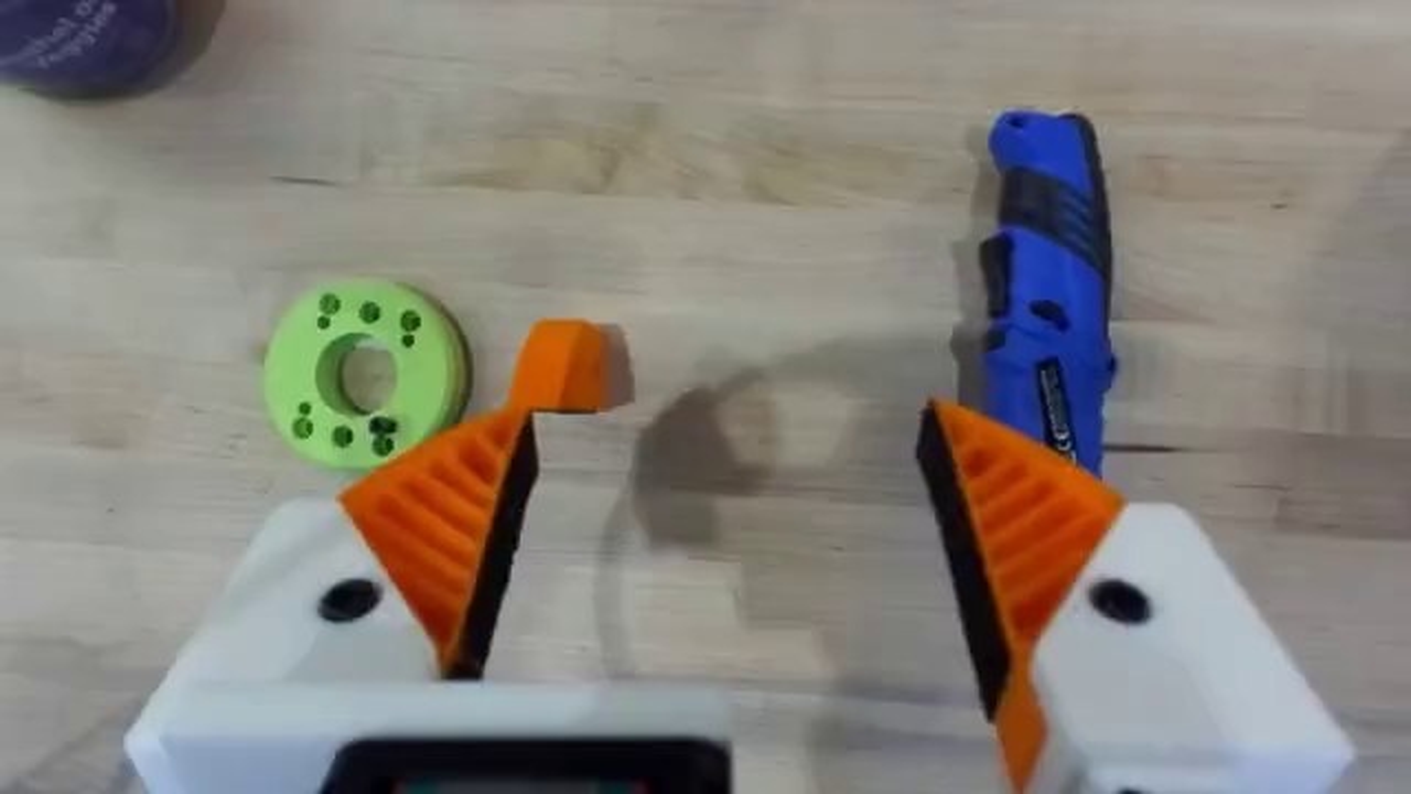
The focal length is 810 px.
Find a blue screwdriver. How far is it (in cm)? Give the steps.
Position in the image: (1048, 252)
Endpoints: (989, 294), (1110, 292)
Span in pixels = sqrt((1110 - 989)^2 + (294 - 292)^2) = 121 px
Real span: about 4.8 cm
Distance = focal length * real span / span in pixels = 810 * 4.8 / 121 = 32.1 cm
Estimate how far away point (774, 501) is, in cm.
37.5
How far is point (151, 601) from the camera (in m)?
0.388
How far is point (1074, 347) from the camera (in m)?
0.331
